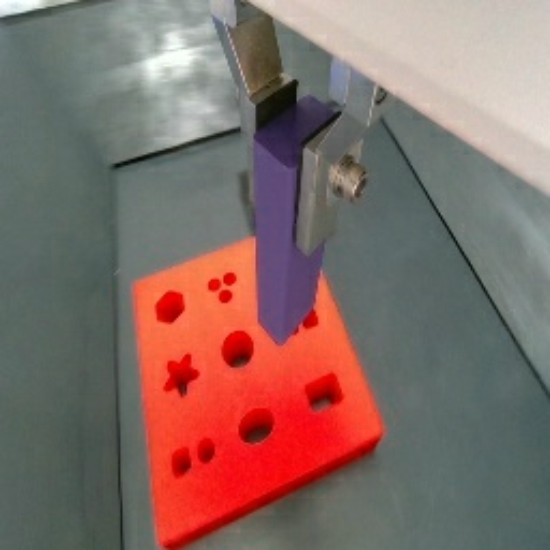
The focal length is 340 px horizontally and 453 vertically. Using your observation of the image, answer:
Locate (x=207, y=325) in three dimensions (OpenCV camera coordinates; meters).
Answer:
(-0.072, 0.042, 0.395)

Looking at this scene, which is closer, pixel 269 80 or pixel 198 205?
pixel 269 80

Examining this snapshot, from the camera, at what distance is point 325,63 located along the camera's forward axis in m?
0.640

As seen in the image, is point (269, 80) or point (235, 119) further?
point (235, 119)

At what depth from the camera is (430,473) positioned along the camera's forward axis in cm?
36.3

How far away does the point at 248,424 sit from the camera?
0.362 metres

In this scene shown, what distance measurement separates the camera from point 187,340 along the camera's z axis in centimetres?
38.7

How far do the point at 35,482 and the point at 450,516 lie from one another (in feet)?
1.334

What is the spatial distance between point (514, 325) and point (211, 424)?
388mm

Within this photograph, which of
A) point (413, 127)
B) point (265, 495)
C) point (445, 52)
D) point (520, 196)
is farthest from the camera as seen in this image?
point (413, 127)

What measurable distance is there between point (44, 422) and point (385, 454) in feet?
1.180

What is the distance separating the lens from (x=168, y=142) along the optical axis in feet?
1.973

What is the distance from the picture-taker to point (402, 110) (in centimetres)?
59.7

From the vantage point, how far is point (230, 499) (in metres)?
0.313

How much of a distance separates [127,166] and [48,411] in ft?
1.190

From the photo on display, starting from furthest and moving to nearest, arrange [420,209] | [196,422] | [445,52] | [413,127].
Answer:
[413,127], [420,209], [196,422], [445,52]

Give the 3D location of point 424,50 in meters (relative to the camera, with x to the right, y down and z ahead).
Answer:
(0.029, -0.032, 0.062)

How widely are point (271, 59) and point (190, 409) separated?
0.290m

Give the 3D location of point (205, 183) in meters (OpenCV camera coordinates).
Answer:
(-0.108, -0.120, 0.574)

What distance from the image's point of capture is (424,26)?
0.062m

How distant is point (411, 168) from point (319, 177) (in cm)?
53.1

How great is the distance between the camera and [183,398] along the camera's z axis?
1.171 ft

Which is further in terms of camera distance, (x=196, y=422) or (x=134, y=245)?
(x=134, y=245)
